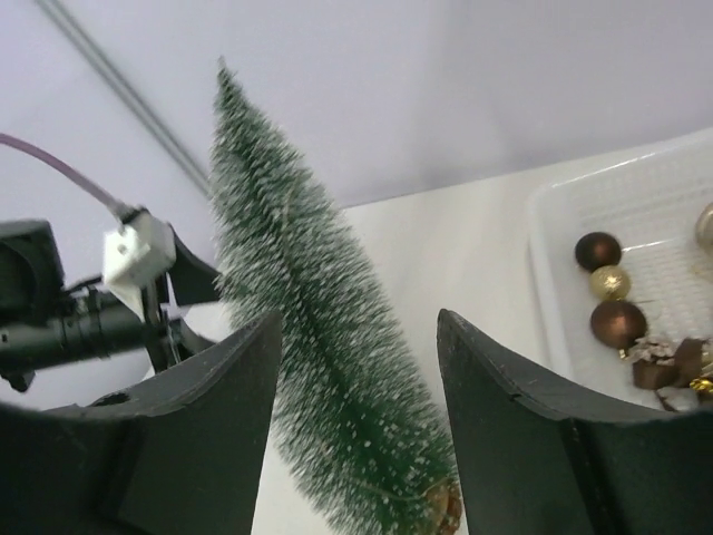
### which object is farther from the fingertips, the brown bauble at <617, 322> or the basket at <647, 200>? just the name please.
The basket.

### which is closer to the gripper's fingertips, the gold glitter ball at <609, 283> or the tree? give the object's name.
The tree.

